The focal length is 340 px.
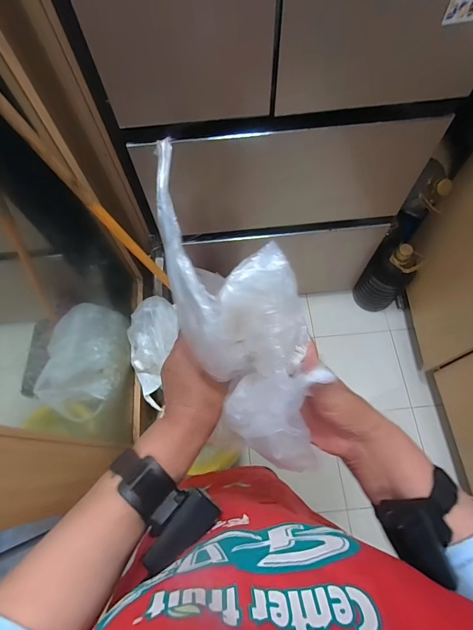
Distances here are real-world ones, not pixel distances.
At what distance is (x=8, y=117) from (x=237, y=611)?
0.64 metres

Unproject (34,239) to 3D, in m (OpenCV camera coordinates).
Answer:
(-0.541, -0.203, 0.923)

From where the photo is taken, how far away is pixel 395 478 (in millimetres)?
298

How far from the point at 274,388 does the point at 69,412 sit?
883 mm

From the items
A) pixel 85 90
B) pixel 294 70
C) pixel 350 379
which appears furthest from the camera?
pixel 350 379

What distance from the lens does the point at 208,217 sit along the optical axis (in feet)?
4.04

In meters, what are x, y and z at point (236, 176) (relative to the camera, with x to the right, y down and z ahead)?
(0.001, -0.463, 1.153)

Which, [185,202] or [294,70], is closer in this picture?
[294,70]

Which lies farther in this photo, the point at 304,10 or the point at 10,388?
the point at 10,388

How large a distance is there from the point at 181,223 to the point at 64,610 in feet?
3.70

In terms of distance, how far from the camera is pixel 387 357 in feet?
4.29

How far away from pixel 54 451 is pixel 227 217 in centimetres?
90.3

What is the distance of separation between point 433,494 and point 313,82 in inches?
43.11

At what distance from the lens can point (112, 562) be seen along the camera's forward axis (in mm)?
265

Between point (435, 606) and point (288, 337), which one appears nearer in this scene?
point (435, 606)

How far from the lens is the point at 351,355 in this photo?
1352 mm

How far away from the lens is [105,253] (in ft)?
3.57

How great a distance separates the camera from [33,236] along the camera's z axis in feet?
3.00

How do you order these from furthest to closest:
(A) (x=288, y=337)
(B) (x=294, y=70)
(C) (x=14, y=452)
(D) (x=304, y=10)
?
(B) (x=294, y=70), (D) (x=304, y=10), (C) (x=14, y=452), (A) (x=288, y=337)

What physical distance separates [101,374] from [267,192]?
2.592 ft

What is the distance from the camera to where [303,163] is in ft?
3.43

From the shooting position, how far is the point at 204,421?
0.32 m

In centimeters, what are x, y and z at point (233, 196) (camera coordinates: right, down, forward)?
(-0.9, -40.9, 118.4)
